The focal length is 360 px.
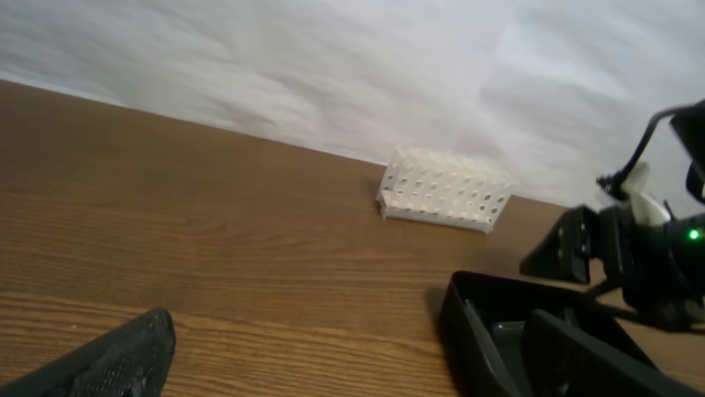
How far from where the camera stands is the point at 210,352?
27.0 centimetres

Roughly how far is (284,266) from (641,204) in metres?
0.336

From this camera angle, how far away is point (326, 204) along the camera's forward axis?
499mm

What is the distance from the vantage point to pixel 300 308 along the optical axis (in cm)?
32.8

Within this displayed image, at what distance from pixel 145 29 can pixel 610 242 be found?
0.632 metres

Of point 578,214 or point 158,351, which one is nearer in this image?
point 158,351

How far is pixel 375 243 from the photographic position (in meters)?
0.451

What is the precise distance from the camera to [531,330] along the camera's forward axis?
0.292ft

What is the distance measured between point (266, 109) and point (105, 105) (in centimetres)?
25.7

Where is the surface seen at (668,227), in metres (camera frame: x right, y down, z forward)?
(0.256, 0.022, 0.279)

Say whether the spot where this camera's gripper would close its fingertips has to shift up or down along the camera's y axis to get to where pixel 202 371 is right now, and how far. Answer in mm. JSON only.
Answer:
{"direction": "down", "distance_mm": 88}

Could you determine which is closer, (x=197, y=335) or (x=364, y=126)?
(x=197, y=335)

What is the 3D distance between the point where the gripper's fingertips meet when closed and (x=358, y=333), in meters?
0.242

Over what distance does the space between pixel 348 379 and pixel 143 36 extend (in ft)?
1.801

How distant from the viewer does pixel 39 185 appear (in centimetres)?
37.4

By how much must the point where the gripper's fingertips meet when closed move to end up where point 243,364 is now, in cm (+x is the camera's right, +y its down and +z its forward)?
(-7.6, 8.8, 17.1)

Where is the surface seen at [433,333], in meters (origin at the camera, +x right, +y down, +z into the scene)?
(0.087, 0.131, 0.347)

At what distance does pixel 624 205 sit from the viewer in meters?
0.319

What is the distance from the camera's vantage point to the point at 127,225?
360mm

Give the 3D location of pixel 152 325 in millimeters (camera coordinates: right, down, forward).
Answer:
(-48, 32, 89)

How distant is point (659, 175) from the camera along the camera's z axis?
0.727 m

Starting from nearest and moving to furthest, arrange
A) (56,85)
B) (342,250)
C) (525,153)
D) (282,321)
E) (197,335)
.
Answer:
(197,335)
(282,321)
(342,250)
(56,85)
(525,153)

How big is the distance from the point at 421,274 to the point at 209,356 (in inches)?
9.81

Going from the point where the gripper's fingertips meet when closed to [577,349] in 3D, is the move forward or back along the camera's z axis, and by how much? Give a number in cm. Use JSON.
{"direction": "back", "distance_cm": 2.3}

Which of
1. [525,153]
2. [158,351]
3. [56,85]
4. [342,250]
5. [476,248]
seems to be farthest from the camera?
[525,153]

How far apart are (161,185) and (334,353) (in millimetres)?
291

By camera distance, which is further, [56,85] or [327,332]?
[56,85]
